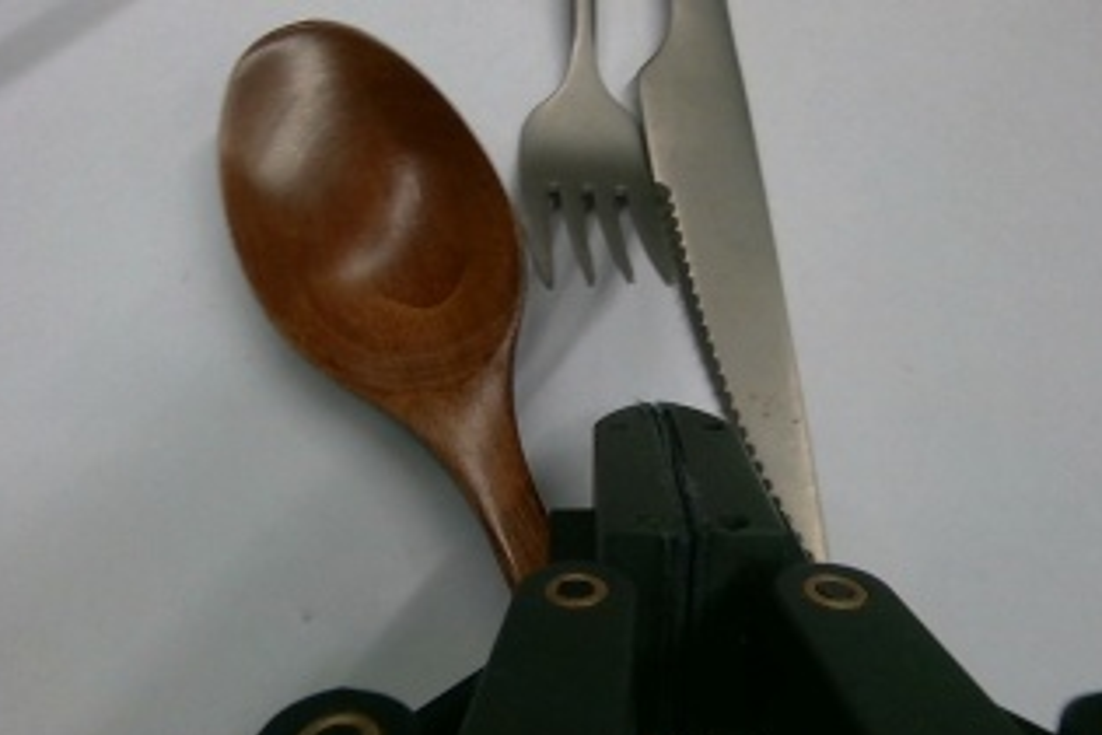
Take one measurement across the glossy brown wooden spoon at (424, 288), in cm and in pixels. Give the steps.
True span ≈ 3.7 cm
Edges: (311, 359), (516, 231)
Apparent span = √((516 − 311)² + (359 − 231)²) = 242 px
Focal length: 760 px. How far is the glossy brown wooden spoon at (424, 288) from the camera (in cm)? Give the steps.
Distance = focal length × true span ÷ apparent span = 760 × 3.7 ÷ 242 = 11.6 cm
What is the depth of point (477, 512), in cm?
9.4
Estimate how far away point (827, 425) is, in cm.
12.7
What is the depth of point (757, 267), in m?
0.135
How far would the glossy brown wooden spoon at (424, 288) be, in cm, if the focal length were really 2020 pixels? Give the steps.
Distance = focal length × true span ÷ apparent span = 2020 × 3.7 ÷ 242 = 30.9 cm
